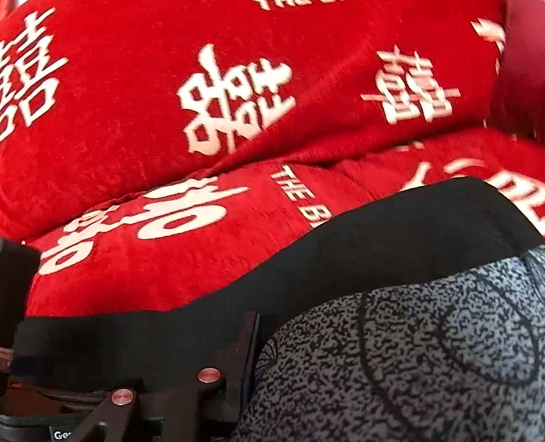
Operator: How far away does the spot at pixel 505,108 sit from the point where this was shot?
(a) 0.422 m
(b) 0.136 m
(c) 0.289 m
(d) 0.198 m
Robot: (a)
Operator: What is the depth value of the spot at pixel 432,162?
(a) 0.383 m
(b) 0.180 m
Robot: (a)
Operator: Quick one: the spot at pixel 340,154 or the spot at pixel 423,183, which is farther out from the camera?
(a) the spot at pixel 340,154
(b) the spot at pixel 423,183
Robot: (a)
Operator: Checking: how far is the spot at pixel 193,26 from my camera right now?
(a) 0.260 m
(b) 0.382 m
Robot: (b)
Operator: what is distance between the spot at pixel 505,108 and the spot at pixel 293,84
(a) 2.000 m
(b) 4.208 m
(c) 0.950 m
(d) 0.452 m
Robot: (d)
